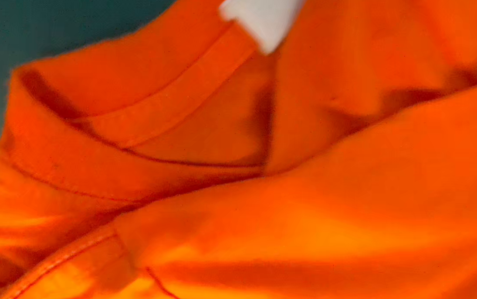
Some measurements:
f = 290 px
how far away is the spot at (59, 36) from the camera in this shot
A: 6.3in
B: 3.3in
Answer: B
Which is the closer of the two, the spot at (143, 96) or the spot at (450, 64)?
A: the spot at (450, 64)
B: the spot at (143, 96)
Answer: B
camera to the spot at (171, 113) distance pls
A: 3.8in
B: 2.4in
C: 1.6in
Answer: A
